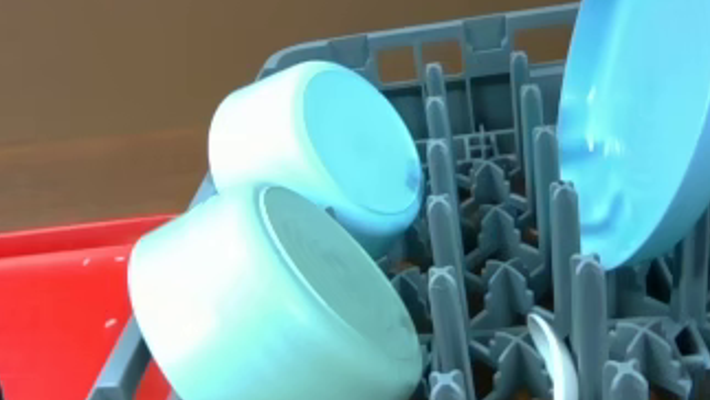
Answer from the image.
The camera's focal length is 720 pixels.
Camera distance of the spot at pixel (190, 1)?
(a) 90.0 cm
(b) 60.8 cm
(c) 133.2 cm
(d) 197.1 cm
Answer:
(b)
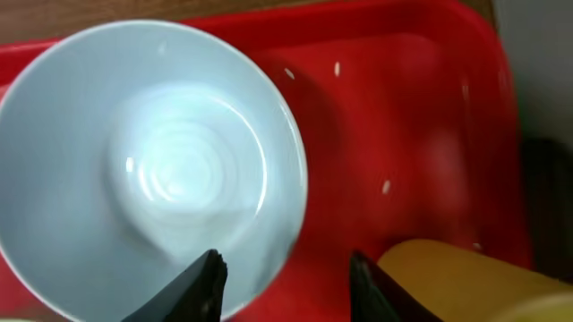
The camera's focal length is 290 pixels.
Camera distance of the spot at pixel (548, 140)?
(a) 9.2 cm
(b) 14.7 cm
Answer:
(b)
